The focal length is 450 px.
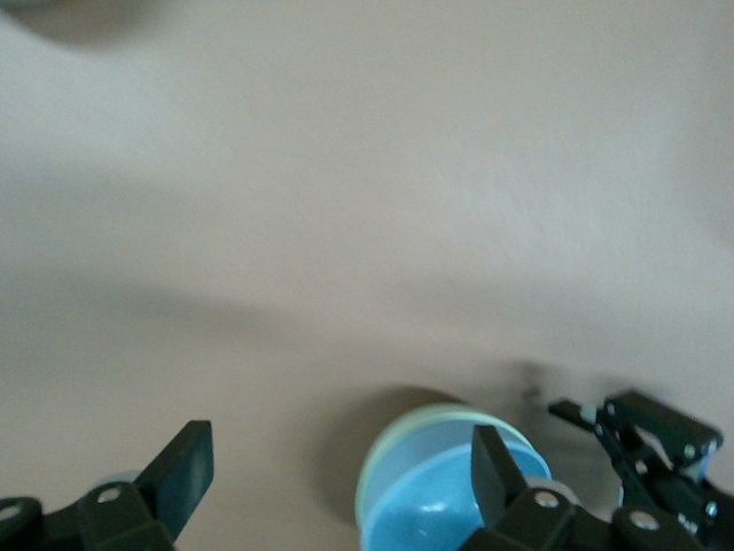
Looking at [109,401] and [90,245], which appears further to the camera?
[109,401]

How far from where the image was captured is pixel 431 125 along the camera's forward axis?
12.24 inches

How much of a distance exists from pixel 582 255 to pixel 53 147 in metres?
0.38

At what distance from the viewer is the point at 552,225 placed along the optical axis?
13.12 inches

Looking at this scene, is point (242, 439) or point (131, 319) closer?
point (131, 319)

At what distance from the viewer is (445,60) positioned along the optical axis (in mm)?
304

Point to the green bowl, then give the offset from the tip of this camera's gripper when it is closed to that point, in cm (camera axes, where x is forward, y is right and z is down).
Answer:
(430, 412), offset (15.5, 5.3, 3.3)

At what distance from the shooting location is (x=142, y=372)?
1.053ft

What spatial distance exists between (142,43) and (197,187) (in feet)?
0.31

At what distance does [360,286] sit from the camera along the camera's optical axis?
1.071ft

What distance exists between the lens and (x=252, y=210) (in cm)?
30.9

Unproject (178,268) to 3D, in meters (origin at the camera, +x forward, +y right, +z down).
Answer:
(0.310, -0.135, -0.009)

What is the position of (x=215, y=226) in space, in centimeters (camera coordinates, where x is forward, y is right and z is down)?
(30.8, -10.8, -3.7)

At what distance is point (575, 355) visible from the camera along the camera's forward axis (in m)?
0.35

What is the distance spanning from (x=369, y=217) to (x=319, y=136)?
6.6cm

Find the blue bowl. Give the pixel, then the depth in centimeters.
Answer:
(430, 510), 33.4 centimeters

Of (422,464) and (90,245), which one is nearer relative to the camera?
(422,464)

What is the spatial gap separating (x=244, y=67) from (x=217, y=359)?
20.4cm

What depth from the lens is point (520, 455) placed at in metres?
0.29
